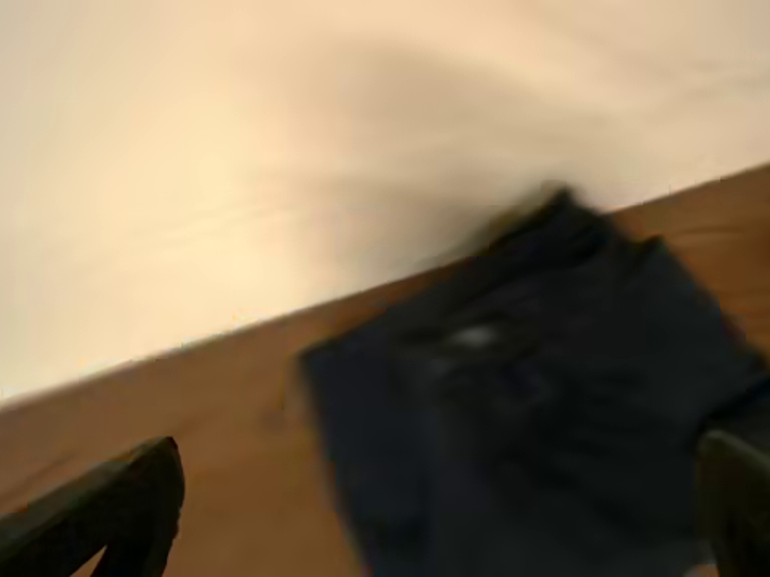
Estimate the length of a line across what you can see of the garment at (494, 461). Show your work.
Real size: about 30.4 cm
Opposite edges: (359, 546), (724, 319)
Apparent size = sqrt((724 - 359)^2 + (546 - 319)^2) = 430 px
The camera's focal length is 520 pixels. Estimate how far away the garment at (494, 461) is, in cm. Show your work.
Depth = focal length * real size / apparent size = 520 * 30.4 / 430 = 36.8 cm
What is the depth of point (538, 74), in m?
0.34
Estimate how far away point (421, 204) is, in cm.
40.5
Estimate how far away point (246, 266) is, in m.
0.40
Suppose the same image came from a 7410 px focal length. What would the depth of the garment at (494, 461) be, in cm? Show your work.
Depth = focal length * real size / apparent size = 7410 * 30.4 / 430 = 523.9 cm
